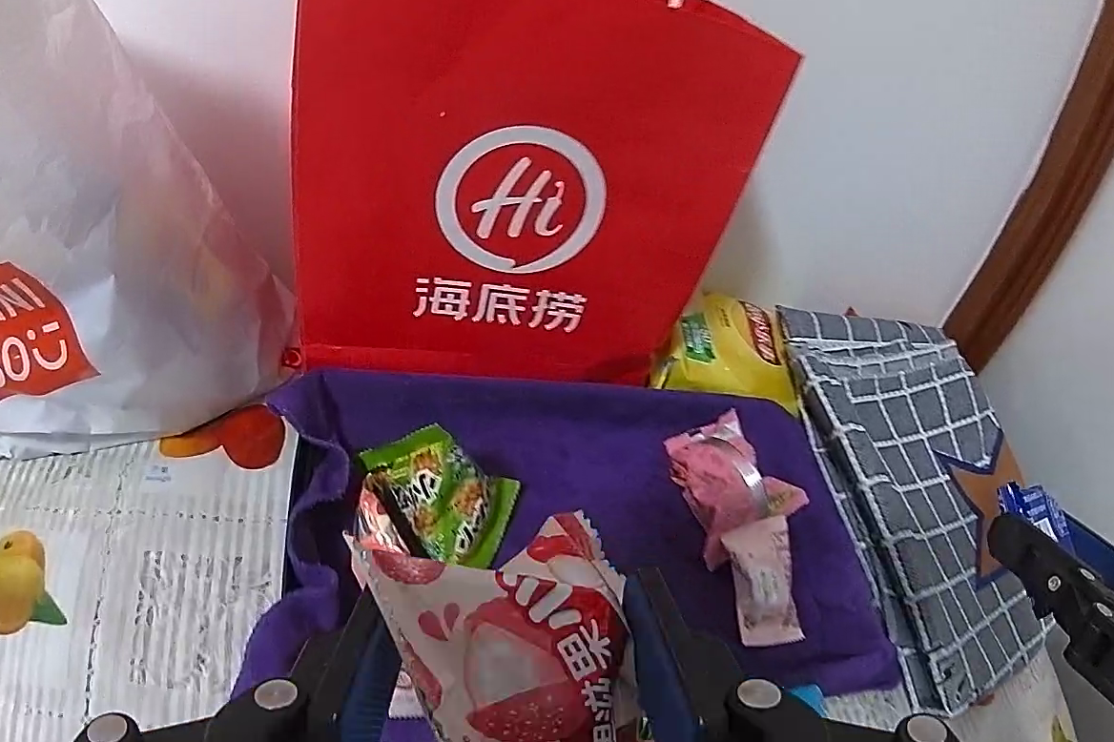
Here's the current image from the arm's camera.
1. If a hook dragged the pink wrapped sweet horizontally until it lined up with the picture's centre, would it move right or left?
left
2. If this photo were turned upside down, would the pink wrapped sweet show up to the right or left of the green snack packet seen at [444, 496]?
left
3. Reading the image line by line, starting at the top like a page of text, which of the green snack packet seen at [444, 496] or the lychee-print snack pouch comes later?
the lychee-print snack pouch
